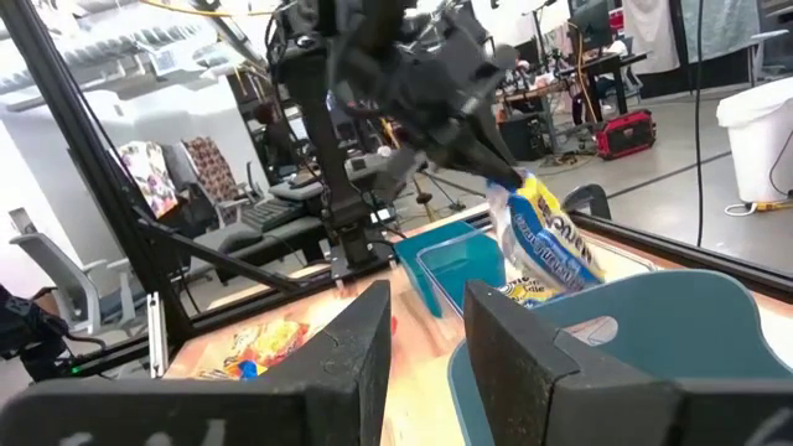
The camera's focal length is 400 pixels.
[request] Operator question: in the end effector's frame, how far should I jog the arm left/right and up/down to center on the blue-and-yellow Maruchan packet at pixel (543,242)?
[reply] 12.1cm right; 8.2cm down.
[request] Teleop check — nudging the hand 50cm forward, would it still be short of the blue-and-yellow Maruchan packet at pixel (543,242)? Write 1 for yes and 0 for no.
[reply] 0
